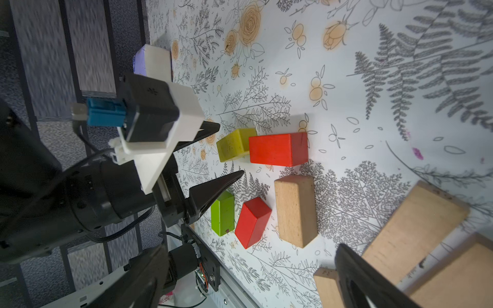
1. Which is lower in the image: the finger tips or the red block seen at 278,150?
The finger tips are lower in the image.
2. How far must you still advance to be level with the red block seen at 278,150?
88 mm along the approach axis.
